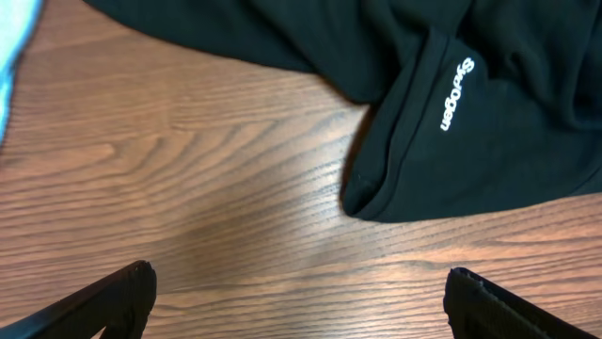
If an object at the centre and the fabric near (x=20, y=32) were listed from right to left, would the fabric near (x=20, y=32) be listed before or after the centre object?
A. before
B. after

B

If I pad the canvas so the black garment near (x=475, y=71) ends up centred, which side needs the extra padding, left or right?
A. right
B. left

A

